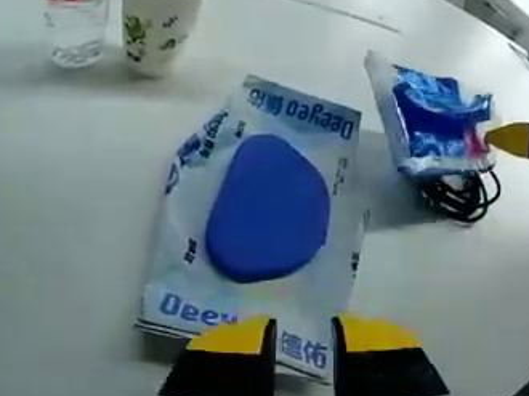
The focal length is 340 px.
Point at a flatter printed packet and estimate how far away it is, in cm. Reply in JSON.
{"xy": [189, 299], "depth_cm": 15.3}
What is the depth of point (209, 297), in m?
0.159
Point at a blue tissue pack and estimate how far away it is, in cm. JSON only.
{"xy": [435, 122], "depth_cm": 25.6}
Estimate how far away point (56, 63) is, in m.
0.218
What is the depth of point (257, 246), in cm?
19.1
